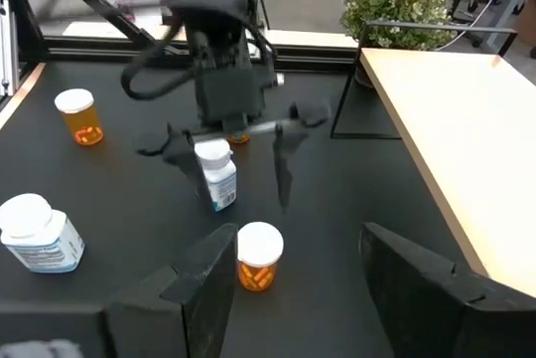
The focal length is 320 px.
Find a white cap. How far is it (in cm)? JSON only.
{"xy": [74, 99], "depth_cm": 42.3}
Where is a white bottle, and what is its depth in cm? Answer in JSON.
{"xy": [42, 239], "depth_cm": 29.0}
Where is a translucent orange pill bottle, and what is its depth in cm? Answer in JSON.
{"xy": [260, 240], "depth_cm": 29.9}
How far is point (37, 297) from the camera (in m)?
0.31
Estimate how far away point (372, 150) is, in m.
0.50
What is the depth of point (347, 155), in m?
0.49
